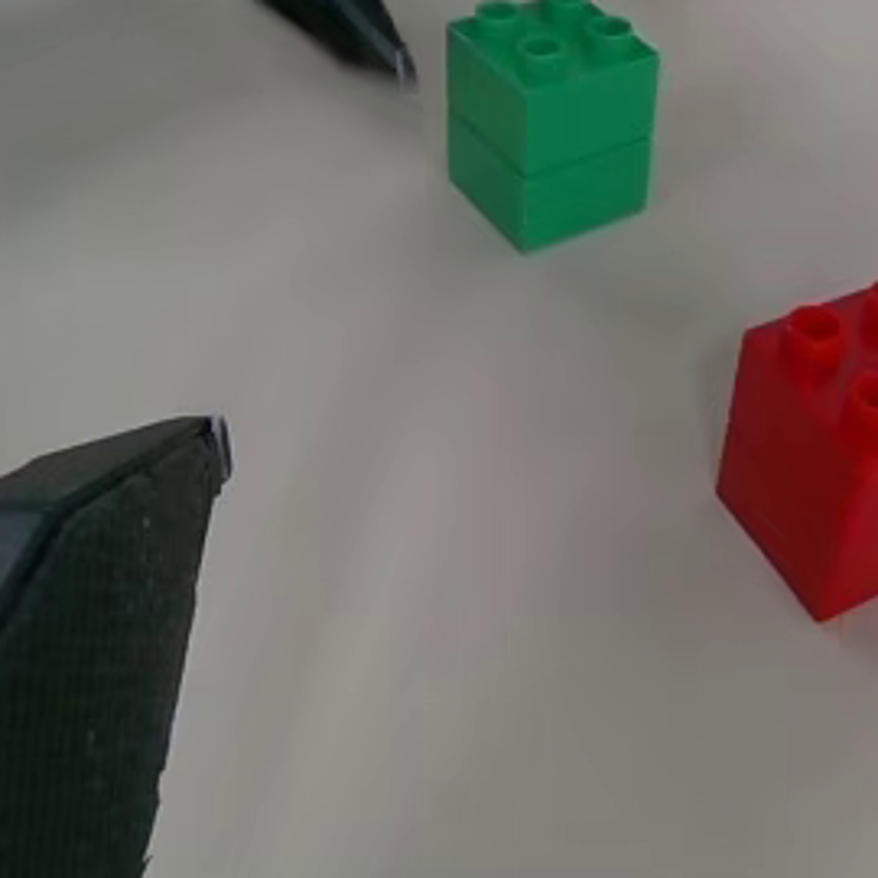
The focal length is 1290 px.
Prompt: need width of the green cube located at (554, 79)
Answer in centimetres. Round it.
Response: 4 centimetres

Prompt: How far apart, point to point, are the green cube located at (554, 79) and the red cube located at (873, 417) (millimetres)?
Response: 102 millimetres

